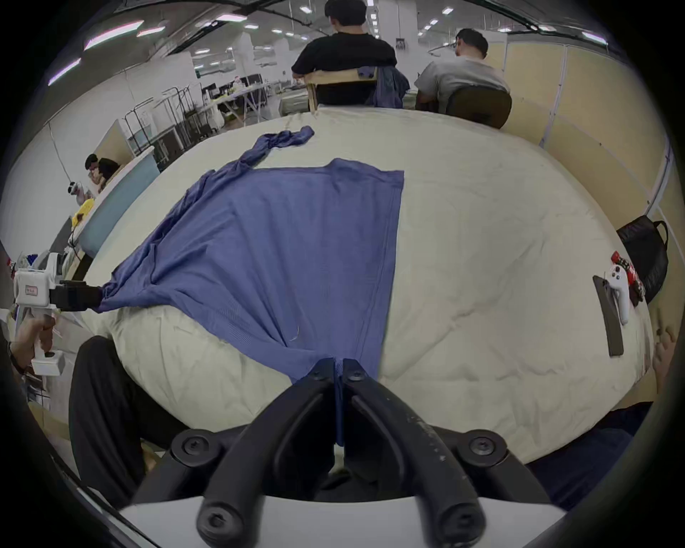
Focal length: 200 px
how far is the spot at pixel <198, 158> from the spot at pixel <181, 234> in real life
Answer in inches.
about 24.5 inches
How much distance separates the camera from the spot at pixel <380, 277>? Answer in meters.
about 0.225 meters
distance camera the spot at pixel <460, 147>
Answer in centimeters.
about 42.9 centimeters
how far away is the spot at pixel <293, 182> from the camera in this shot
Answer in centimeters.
about 35.7 centimeters
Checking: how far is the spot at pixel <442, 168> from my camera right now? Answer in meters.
about 0.355 meters
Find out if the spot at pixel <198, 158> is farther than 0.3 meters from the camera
yep
